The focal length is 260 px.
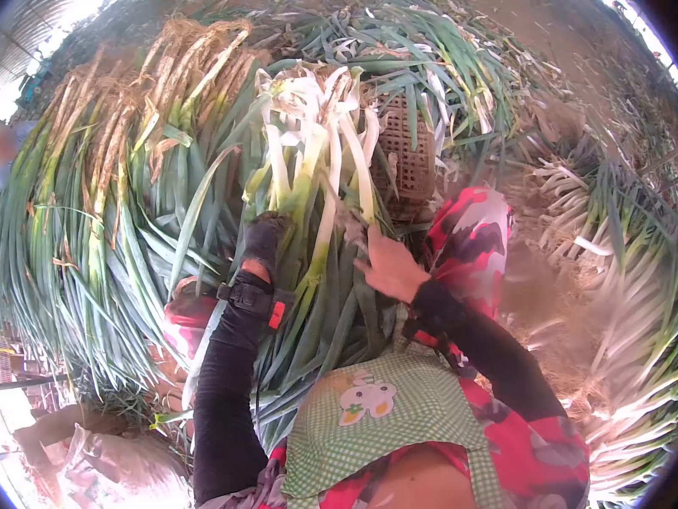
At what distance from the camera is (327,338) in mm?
421

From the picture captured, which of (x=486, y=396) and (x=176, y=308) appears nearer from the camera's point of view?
(x=486, y=396)

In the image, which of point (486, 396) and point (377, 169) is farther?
point (377, 169)

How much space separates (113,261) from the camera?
479 millimetres

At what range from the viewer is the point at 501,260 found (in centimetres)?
37.7

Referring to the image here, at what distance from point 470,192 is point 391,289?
0.228 metres

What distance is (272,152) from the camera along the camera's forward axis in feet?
1.723

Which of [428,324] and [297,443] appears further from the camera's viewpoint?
[428,324]

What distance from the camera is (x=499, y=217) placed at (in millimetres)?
366

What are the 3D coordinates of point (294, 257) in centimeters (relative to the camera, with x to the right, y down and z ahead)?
(-8.1, 0.6, 46.7)

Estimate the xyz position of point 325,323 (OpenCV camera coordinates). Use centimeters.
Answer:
(-2.3, 11.7, 43.3)

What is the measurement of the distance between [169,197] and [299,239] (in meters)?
0.312

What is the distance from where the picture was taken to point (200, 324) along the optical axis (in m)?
0.451

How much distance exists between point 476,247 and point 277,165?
1.384 ft

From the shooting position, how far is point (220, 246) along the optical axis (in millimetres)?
584

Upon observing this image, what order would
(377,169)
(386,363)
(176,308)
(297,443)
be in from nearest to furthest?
(297,443), (386,363), (176,308), (377,169)

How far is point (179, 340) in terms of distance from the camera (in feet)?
1.397

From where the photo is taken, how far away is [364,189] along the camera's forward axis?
1.702 ft

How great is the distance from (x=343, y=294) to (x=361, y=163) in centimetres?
27.3

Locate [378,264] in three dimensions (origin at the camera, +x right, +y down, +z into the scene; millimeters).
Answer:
(58, 14, 379)

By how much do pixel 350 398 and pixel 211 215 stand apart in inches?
17.89

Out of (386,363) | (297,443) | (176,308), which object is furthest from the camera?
(176,308)

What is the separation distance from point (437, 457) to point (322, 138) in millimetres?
556
